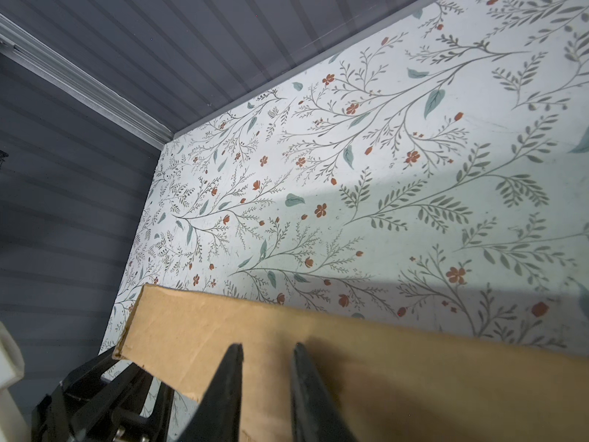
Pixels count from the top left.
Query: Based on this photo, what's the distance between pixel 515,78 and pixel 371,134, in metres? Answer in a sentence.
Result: The straight-line distance between pixel 515,78 and pixel 371,134 is 0.124 m.
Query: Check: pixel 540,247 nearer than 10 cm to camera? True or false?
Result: false
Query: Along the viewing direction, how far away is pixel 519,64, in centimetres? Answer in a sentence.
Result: From where the picture was taken, pixel 519,64 is about 24.2 cm away.
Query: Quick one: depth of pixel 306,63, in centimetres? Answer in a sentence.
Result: The camera is separated from pixel 306,63 by 43.0 cm.
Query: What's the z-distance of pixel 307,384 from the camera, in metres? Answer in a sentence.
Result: Pixel 307,384 lies at roughly 0.074 m from the camera.
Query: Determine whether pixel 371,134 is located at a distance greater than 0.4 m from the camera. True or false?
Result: false
